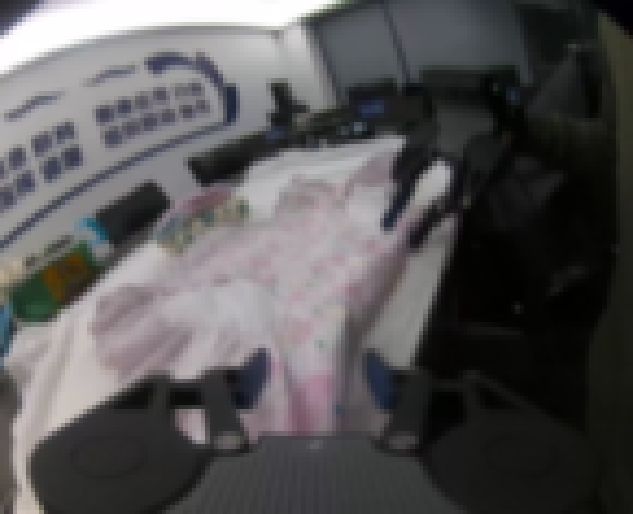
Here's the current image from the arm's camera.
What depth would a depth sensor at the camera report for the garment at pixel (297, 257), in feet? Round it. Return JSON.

{"value_ft": 1}

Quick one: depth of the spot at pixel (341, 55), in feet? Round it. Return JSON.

{"value_ft": 11}

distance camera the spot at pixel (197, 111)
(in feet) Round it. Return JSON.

{"value_ft": 9}

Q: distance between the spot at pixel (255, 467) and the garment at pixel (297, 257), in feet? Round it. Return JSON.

{"value_ft": 1}

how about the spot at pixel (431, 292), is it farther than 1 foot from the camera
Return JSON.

{"value": false}

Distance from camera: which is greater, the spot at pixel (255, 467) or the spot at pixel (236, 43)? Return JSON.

{"value": "spot at pixel (236, 43)"}

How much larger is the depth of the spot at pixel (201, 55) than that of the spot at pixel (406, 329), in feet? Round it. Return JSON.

{"value_ft": 8}

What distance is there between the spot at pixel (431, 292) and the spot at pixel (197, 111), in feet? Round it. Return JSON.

{"value_ft": 11}

